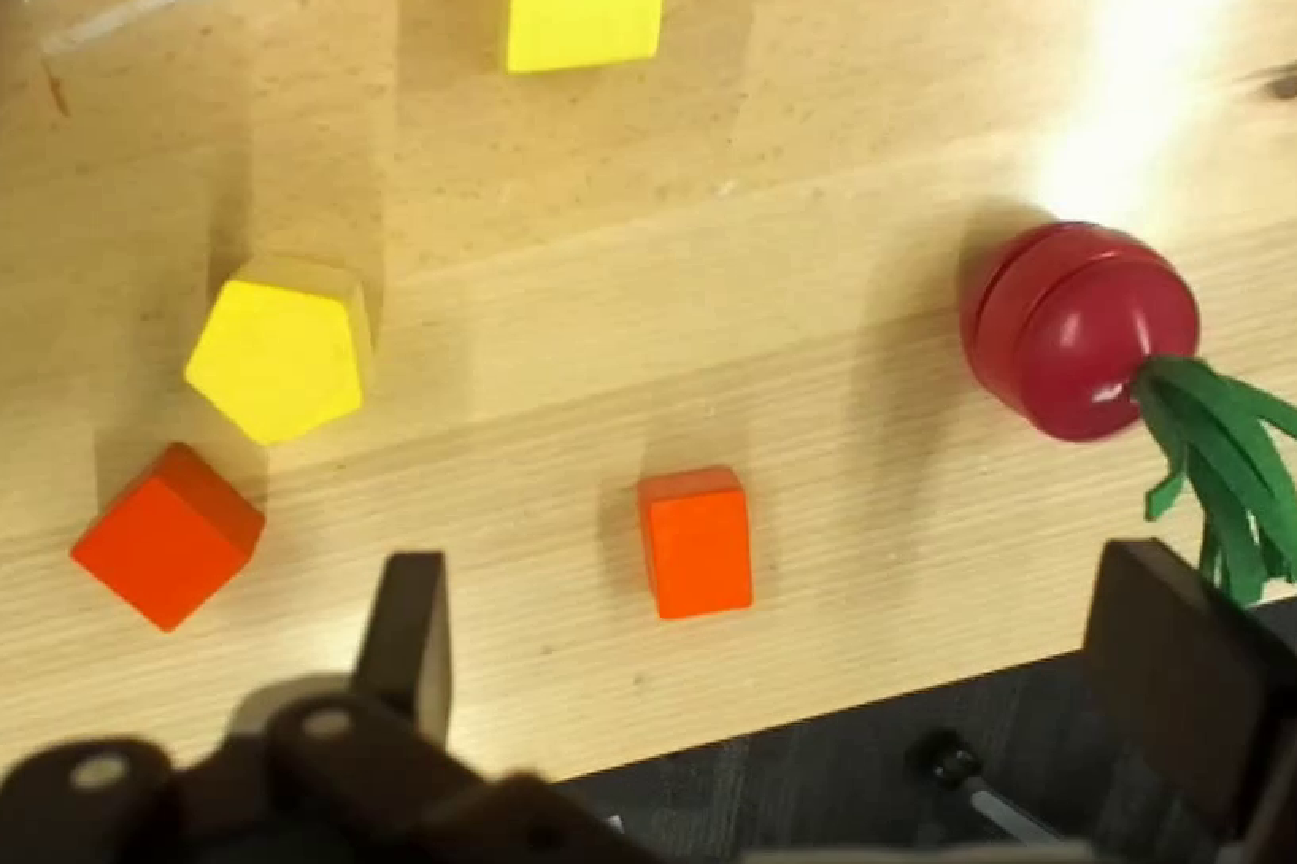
the orange block at x=697, y=545 grasp width: 31 millimeters
the red block at x=169, y=537 width: 44 millimeters
the orange block at x=697, y=545 maximum length: 44 millimeters
spatial distance the red block at x=169, y=537 to the orange block at x=697, y=545: 149 millimeters
